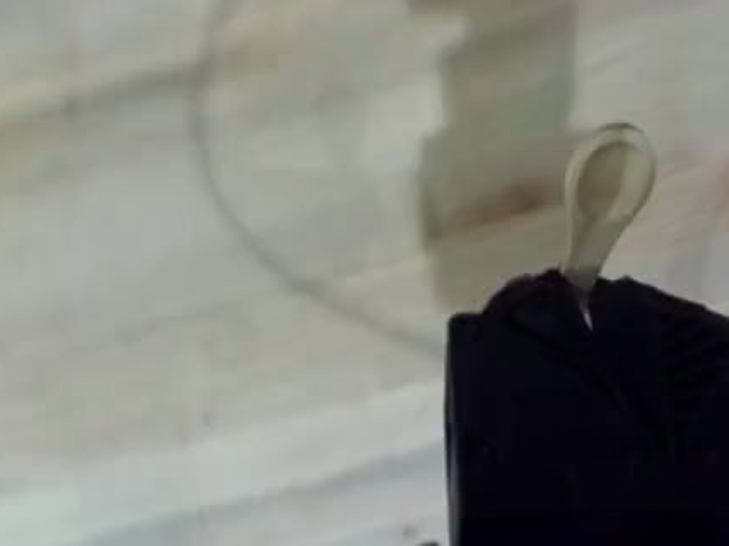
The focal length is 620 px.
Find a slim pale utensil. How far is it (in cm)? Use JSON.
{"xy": [605, 188], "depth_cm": 19.2}
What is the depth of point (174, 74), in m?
0.350
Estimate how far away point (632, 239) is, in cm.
38.4
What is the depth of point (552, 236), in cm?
38.3
